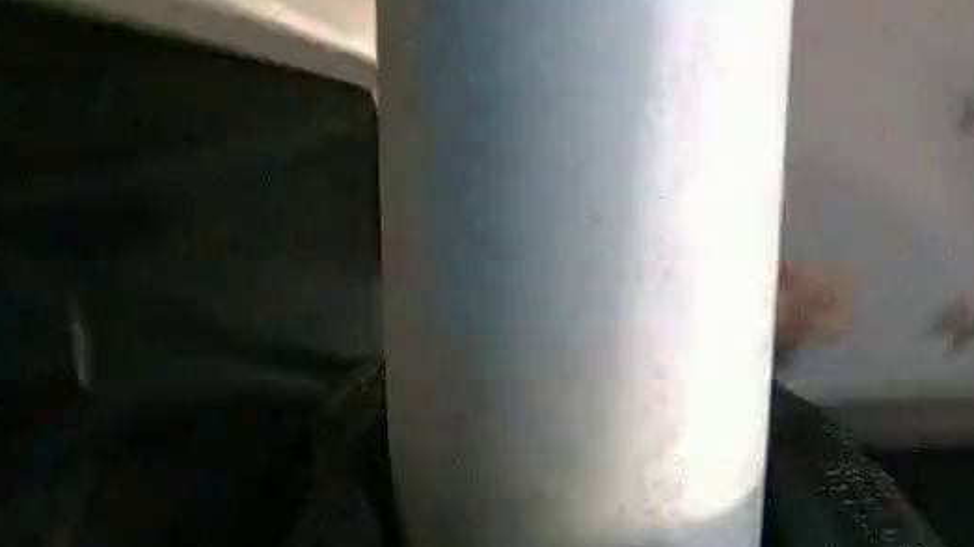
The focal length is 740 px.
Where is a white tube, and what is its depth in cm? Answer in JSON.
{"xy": [583, 26], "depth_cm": 5.9}
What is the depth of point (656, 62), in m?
0.060
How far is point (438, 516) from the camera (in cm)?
7.3
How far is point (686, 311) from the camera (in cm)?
6.5
